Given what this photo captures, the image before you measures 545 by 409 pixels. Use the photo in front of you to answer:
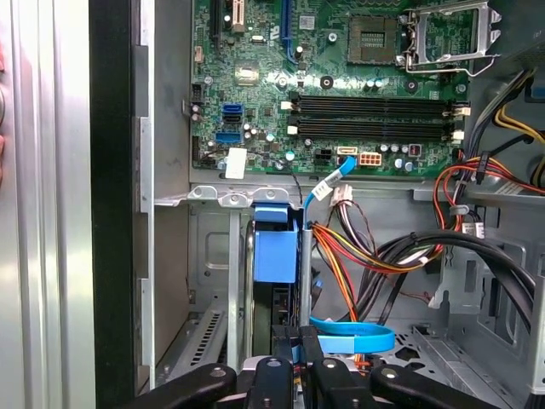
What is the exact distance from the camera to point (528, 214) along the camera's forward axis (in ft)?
0.723

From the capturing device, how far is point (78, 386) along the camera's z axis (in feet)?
1.146

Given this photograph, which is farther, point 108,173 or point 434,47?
point 434,47

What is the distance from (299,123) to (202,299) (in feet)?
0.630

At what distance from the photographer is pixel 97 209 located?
0.503 feet

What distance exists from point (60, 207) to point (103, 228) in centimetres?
22.2

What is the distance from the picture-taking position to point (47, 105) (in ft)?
1.059

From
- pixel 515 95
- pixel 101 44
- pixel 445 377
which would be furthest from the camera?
pixel 515 95

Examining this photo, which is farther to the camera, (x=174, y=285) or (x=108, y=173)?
(x=174, y=285)

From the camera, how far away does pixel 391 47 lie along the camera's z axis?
29.3 centimetres

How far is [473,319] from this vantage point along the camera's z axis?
0.280 metres

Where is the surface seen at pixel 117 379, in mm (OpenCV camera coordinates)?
(-75, 82, 161)

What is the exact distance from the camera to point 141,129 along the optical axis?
0.512ft

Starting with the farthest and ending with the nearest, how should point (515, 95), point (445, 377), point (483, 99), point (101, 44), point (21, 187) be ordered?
point (21, 187) → point (483, 99) → point (515, 95) → point (445, 377) → point (101, 44)

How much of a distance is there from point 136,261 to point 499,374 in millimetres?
267

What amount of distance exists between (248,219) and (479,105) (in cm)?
26.0

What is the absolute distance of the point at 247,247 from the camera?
178 mm

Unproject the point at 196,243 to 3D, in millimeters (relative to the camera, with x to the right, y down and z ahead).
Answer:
(-74, 33, 327)

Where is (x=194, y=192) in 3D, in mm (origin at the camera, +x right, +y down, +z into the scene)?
(-39, -8, 168)

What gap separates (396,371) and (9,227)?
1.246 ft

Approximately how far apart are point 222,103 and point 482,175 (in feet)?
0.735

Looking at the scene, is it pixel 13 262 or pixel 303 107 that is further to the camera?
pixel 13 262

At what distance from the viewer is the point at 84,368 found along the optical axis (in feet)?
1.139
